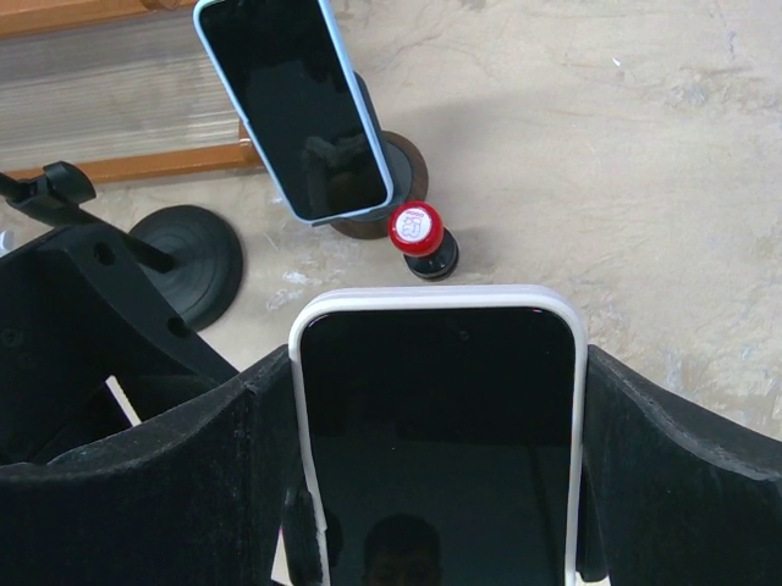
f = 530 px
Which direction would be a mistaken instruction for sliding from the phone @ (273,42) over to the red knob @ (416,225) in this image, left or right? left
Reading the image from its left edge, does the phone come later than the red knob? no
